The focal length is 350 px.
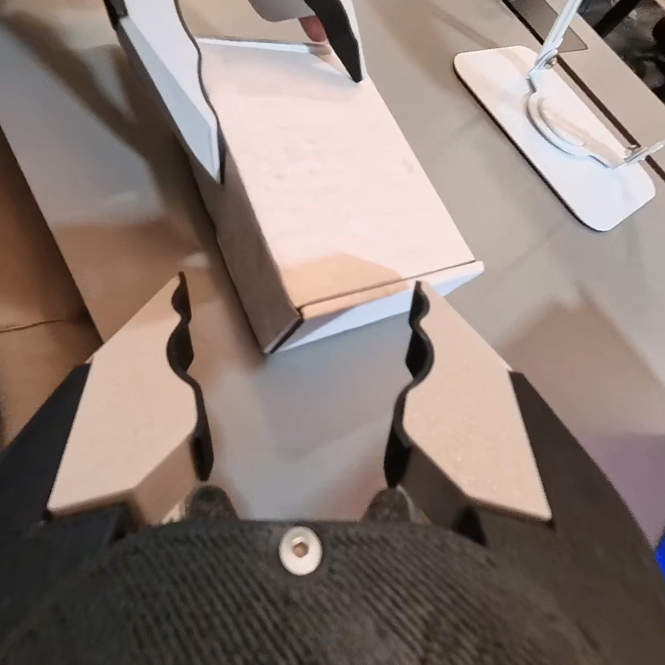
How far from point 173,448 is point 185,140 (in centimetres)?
13.3

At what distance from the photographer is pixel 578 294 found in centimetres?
29.6

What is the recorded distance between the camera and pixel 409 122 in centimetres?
29.0

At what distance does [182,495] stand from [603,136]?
1.735 feet

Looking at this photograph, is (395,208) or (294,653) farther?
(395,208)

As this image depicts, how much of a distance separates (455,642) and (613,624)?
0.077 feet

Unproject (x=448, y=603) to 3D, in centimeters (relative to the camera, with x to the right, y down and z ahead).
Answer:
(1.4, 3.4, 4.9)

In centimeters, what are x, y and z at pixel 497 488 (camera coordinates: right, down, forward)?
(2.8, 2.7, 6.7)

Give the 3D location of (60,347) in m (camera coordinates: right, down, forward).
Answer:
(-0.167, 0.008, 0.202)

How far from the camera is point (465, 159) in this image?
0.30 m

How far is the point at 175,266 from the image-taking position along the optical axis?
6.86 inches

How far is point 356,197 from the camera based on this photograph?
6.45 inches

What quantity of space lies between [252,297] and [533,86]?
0.42 meters

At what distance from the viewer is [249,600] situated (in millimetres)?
47

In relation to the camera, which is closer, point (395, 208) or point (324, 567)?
point (324, 567)

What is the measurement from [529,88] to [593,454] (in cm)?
37.1

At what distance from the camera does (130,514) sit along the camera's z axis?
2.37 inches

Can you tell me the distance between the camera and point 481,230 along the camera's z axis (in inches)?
10.94

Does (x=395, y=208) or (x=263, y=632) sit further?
(x=395, y=208)

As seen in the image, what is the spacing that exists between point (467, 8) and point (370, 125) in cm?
37.6

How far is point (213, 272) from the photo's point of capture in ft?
0.59
